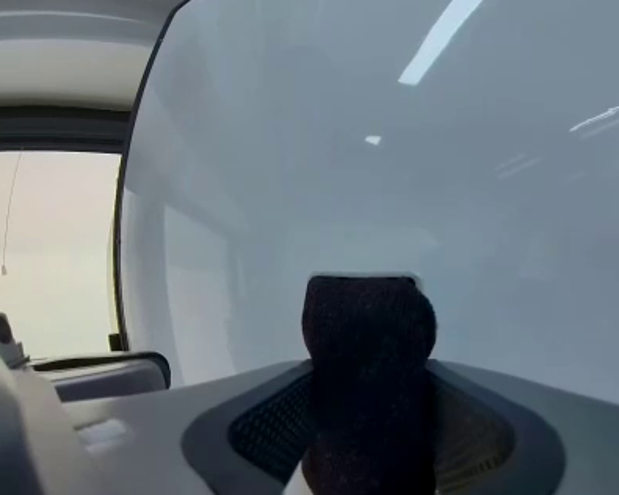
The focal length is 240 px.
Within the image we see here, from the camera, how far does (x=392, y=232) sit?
0.130 metres

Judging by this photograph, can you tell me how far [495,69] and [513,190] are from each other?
88 millimetres

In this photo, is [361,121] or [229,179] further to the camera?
[229,179]

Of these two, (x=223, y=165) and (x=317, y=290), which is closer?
(x=317, y=290)

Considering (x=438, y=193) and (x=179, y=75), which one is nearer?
(x=438, y=193)

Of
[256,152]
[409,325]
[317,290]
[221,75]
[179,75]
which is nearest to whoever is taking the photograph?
[409,325]

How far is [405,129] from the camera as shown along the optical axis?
0.423 feet

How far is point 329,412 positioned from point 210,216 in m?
0.169

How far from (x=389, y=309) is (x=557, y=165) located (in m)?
0.131

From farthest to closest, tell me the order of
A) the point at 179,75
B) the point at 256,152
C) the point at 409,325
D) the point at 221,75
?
the point at 179,75 → the point at 221,75 → the point at 256,152 → the point at 409,325

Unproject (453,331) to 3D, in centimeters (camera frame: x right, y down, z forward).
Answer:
(7.7, 4.8, 11.1)

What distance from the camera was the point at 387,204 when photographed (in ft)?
0.433

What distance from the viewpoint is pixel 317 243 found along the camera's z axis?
0.151m

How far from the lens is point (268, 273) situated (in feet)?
0.550

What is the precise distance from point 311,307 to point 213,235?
0.404ft

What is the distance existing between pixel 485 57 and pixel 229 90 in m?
0.219

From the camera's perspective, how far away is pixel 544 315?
0.087 metres

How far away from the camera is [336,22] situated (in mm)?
159

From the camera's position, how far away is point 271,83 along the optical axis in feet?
0.594

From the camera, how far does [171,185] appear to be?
0.753 feet

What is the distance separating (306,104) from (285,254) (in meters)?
0.112

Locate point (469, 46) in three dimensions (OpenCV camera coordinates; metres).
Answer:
(0.103, -0.145, 0.109)

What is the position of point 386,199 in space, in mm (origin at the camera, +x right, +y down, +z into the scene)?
(44, -29, 133)
